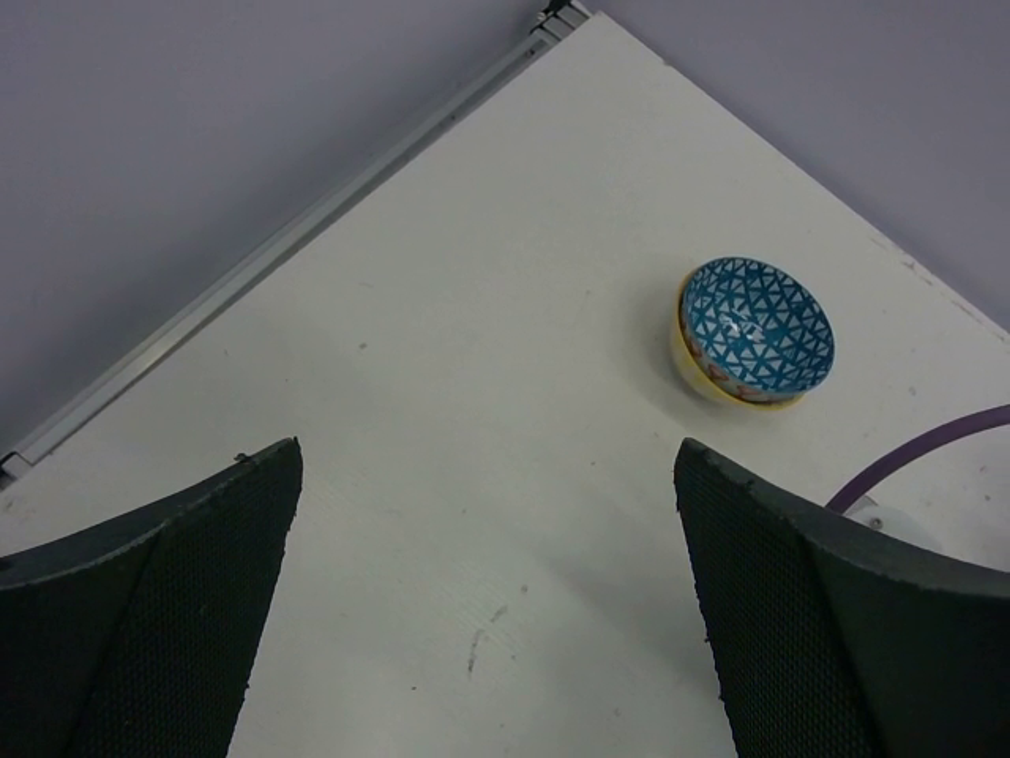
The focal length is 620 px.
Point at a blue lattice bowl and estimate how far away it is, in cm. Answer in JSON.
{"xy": [759, 338], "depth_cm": 48.8}
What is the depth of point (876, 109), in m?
0.572
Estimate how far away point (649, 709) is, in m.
0.380
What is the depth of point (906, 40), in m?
0.523
